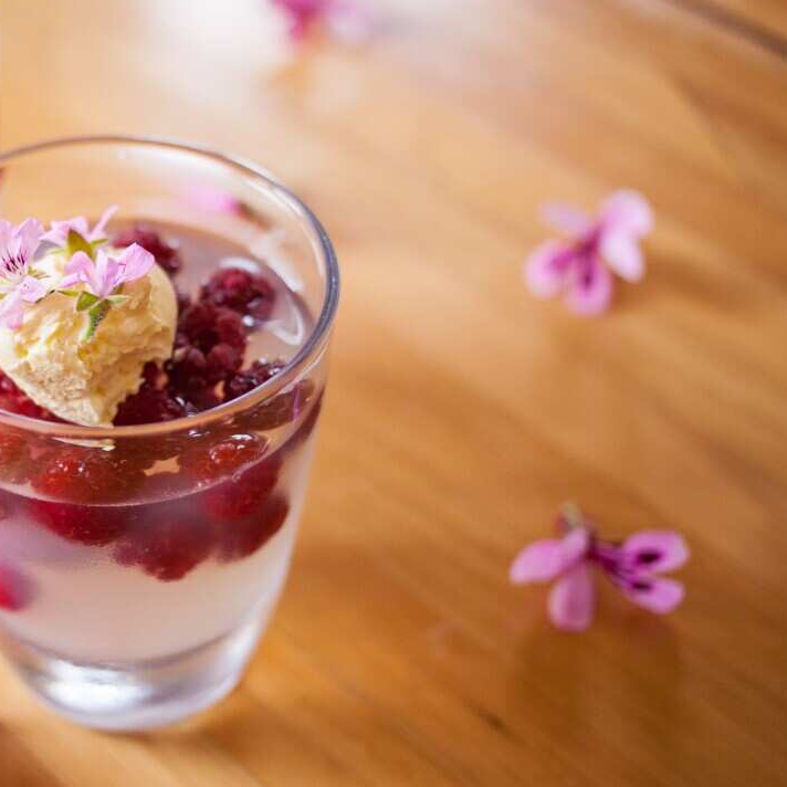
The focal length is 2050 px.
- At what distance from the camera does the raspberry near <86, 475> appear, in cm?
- Roughly 35.7 cm.
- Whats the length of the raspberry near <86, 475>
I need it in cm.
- 1.8 cm or so.
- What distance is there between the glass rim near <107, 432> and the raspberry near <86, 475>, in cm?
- 1.2 cm or so.
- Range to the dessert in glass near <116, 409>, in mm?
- 371 mm.
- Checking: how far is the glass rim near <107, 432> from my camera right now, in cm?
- Roughly 34.8 cm from the viewpoint.
